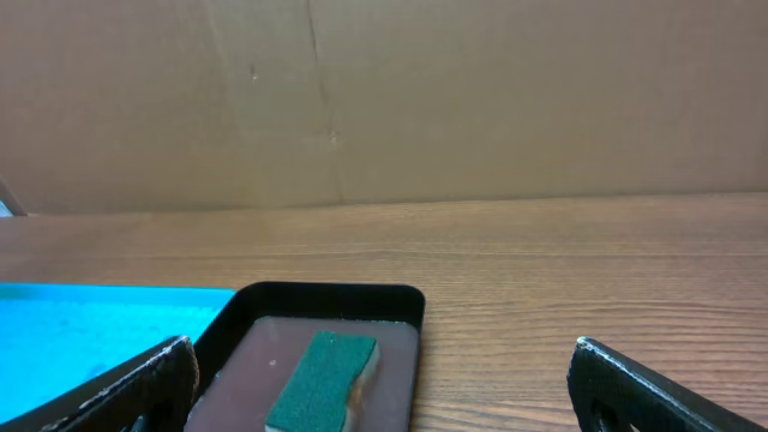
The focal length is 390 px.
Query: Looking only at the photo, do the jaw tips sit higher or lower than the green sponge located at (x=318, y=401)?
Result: The jaw tips are higher in the photo.
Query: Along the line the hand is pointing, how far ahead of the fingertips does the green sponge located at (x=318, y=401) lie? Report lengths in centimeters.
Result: That'd be 11.9 centimeters.
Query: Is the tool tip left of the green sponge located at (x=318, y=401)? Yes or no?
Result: No
